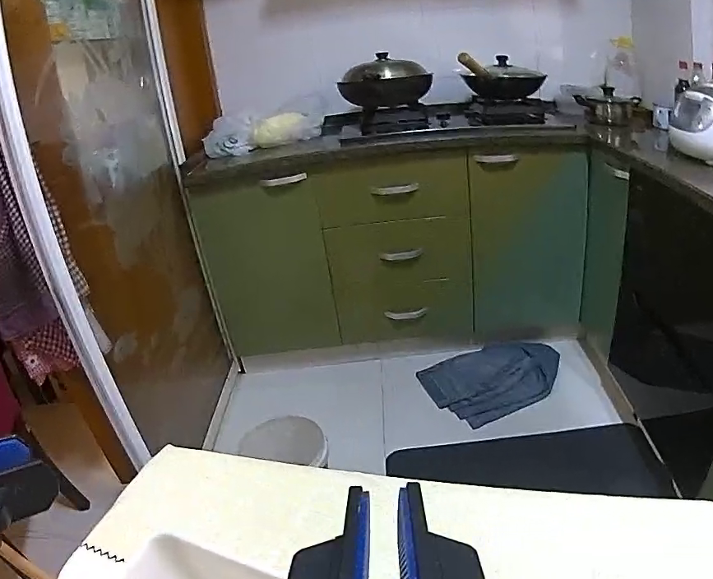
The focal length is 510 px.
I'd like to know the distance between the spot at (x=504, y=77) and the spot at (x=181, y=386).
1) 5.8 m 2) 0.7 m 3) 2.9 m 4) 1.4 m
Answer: 4) 1.4 m
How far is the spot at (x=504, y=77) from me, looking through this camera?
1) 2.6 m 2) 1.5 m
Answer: 2) 1.5 m
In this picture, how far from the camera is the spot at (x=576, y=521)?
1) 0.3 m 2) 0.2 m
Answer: 1) 0.3 m
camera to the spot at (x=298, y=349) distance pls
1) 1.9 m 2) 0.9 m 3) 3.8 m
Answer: 1) 1.9 m
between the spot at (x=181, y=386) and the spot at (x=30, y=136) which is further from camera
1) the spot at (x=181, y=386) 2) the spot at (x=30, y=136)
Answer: 1) the spot at (x=181, y=386)
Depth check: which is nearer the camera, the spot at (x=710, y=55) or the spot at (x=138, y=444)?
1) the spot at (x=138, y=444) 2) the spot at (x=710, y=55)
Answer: 1) the spot at (x=138, y=444)
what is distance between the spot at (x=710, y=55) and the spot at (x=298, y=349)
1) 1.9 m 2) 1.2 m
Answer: 1) 1.9 m
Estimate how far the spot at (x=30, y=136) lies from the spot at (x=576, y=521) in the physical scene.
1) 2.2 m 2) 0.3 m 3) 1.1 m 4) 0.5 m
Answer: 3) 1.1 m
